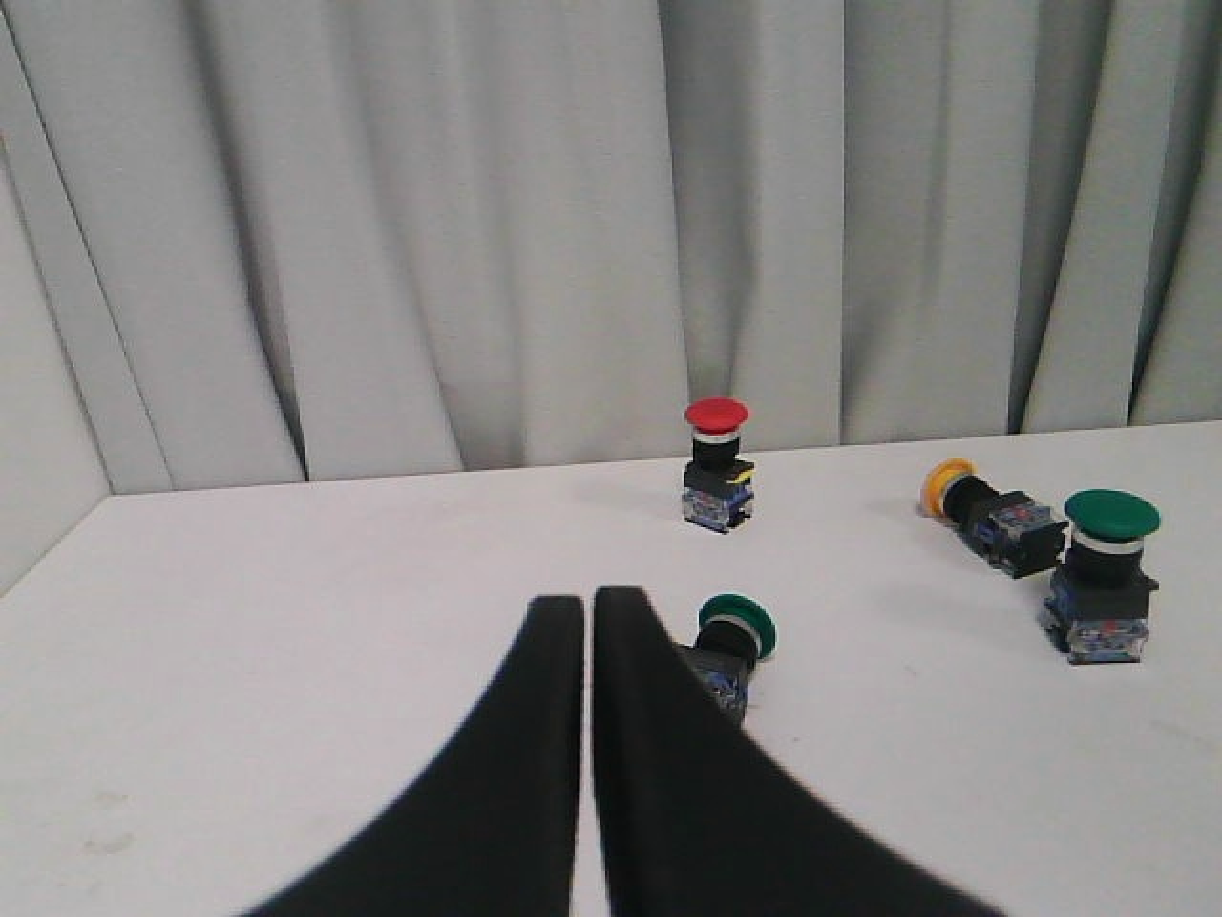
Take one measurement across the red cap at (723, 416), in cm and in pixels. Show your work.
True size ≈ 3.6 cm
Edges: (686, 416), (747, 416)
Size in pixels = 747 − 686 = 61 px
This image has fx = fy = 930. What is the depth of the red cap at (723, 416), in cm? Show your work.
Distance = focal length × true size / size in pixels = 930 × 3.6 / 61 = 54.9 cm
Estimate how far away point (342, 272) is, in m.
0.610
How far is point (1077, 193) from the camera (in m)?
0.596
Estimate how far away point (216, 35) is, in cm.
56.5
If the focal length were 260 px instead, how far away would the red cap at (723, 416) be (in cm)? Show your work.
Distance = focal length × true size / size in pixels = 260 × 3.6 / 61 = 15.3 cm
